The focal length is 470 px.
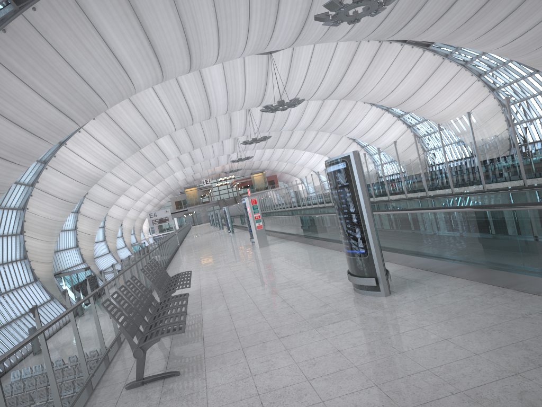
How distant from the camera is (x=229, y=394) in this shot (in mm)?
3909

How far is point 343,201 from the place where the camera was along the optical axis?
6223 mm

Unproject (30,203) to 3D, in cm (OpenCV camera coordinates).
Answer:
(-2101, -2, 4099)

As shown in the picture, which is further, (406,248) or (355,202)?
(406,248)

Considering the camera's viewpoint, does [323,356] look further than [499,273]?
No

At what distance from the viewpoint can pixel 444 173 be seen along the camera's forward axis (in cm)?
887

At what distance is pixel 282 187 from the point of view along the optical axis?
962 inches

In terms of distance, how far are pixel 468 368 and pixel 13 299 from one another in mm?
40872

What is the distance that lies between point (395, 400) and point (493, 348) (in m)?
1.03

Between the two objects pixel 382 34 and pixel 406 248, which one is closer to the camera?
pixel 406 248

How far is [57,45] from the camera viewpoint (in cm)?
2303

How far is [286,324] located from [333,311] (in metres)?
0.60

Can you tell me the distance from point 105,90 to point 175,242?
9939 mm

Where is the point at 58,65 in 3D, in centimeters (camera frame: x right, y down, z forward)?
(-1082, -702, 2390)

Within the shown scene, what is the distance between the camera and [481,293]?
5113 millimetres

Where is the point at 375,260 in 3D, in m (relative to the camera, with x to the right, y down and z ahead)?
(1.32, 0.73, 5.94)

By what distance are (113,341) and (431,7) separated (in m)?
30.5

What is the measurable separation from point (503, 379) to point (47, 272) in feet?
157

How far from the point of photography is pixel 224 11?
85.2 feet

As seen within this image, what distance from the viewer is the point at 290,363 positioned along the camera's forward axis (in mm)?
4304

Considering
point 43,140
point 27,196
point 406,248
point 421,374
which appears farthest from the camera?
point 27,196

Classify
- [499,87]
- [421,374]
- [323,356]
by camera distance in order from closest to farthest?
[421,374], [323,356], [499,87]

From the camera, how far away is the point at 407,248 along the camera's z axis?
7616mm
